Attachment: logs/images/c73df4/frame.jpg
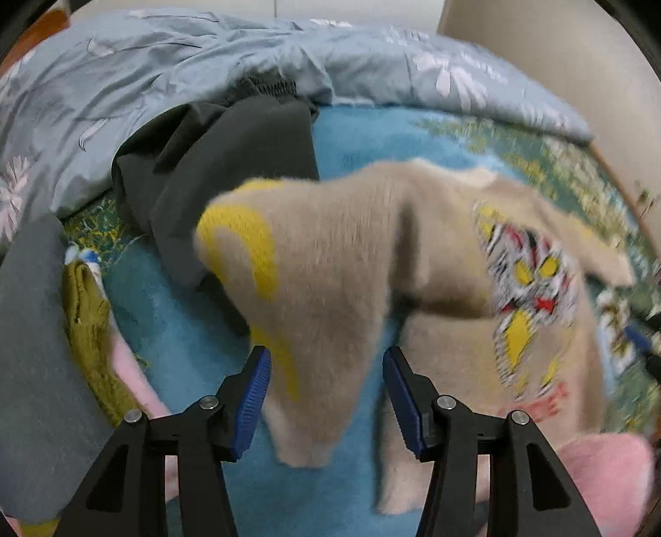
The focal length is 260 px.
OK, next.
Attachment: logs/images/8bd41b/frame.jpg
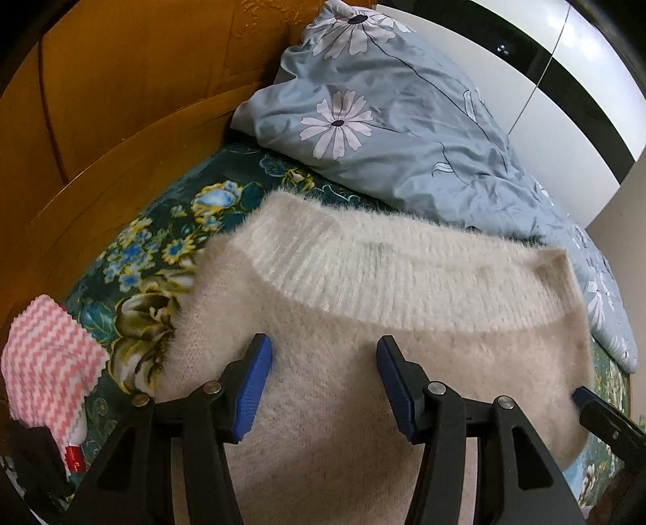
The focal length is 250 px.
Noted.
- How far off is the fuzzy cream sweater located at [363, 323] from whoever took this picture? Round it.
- Seen from the camera, the fuzzy cream sweater located at [363, 323] lies at a depth of 13 cm.
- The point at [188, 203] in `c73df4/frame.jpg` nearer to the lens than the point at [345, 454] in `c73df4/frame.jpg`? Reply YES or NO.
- NO
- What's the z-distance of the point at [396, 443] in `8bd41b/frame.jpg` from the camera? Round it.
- From the lens, the point at [396, 443] in `8bd41b/frame.jpg` is about 9 cm away.
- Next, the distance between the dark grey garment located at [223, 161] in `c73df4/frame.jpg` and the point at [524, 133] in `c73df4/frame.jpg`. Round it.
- Straight-line distance, the dark grey garment located at [223, 161] in `c73df4/frame.jpg` to the point at [524, 133] in `c73df4/frame.jpg`: 64 cm.
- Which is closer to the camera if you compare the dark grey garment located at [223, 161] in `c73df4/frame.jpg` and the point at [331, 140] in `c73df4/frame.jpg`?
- Between the dark grey garment located at [223, 161] in `c73df4/frame.jpg` and the point at [331, 140] in `c73df4/frame.jpg`, the one that comes first in depth is the dark grey garment located at [223, 161] in `c73df4/frame.jpg`.
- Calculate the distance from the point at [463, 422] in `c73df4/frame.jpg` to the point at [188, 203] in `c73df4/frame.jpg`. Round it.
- A straight line from the point at [463, 422] in `c73df4/frame.jpg` to the point at [188, 203] in `c73df4/frame.jpg` would be 23 cm long.
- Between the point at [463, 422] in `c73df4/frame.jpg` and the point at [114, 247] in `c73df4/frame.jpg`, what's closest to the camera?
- Of the two, the point at [463, 422] in `c73df4/frame.jpg` and the point at [114, 247] in `c73df4/frame.jpg`, the one nearest the camera is the point at [463, 422] in `c73df4/frame.jpg`.
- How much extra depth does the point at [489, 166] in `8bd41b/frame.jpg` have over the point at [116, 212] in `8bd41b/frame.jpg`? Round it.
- Along the depth axis, the point at [489, 166] in `8bd41b/frame.jpg` lies beyond the point at [116, 212] in `8bd41b/frame.jpg` by 21 cm.
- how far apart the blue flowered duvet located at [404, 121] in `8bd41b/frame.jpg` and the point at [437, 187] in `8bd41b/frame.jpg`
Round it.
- The blue flowered duvet located at [404, 121] in `8bd41b/frame.jpg` and the point at [437, 187] in `8bd41b/frame.jpg` sit about 15 cm from each other.
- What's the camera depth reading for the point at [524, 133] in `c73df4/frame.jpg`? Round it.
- The point at [524, 133] in `c73df4/frame.jpg` has a depth from the camera of 44 cm.
